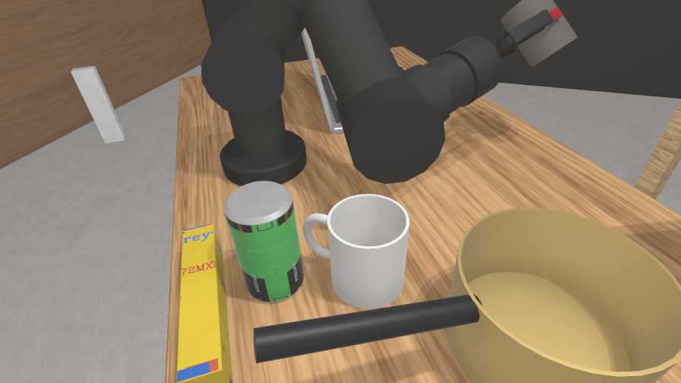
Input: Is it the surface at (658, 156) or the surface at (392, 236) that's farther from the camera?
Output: surface at (658, 156)
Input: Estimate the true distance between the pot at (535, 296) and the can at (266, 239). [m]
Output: 0.289
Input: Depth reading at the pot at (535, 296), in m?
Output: 0.396
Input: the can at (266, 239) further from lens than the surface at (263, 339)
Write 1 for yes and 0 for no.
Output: 1
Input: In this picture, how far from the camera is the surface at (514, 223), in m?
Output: 0.382
